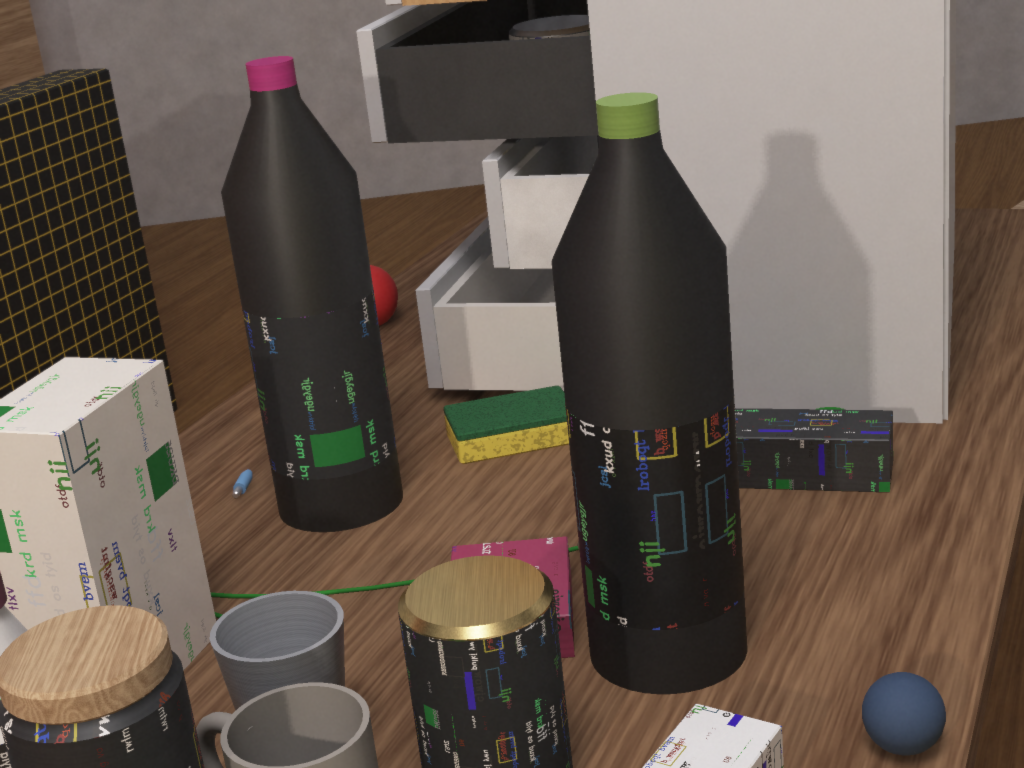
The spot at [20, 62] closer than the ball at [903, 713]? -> no
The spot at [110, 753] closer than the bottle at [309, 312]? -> yes
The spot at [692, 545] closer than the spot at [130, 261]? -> yes
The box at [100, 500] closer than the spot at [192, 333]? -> yes
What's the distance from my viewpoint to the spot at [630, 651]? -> By my estimate, the spot at [630, 651] is 31.7 in from the camera.
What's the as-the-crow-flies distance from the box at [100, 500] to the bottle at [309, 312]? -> Measured point to point, the box at [100, 500] and the bottle at [309, 312] are 8.6 in apart.
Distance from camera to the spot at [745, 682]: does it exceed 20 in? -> yes
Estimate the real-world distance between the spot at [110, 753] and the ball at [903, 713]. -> The straight-line distance between the spot at [110, 753] and the ball at [903, 713] is 14.4 in.
